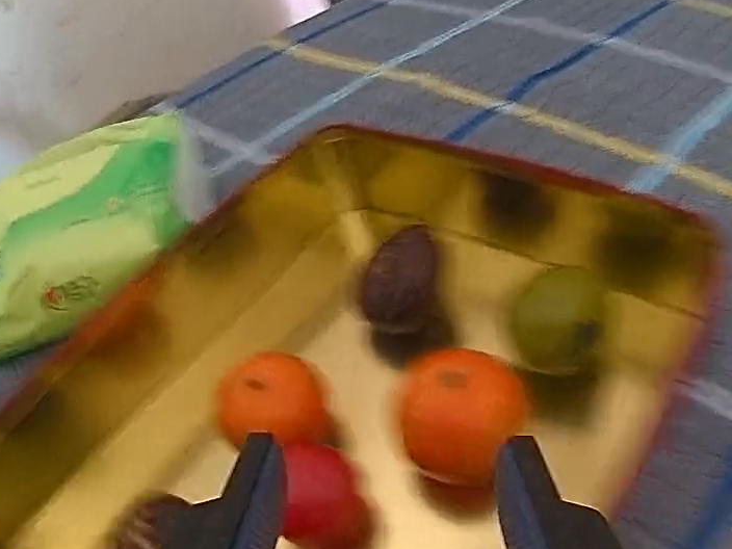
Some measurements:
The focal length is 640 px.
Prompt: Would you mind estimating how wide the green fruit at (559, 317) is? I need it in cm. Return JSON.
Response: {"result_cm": 3.1}

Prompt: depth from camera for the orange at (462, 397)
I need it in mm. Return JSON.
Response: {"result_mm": 179}

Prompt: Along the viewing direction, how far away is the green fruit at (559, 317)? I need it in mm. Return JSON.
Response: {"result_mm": 195}

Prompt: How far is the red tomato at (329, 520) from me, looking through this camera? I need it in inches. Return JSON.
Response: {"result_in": 6.8}

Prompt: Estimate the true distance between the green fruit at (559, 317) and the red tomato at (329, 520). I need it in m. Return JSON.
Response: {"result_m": 0.093}

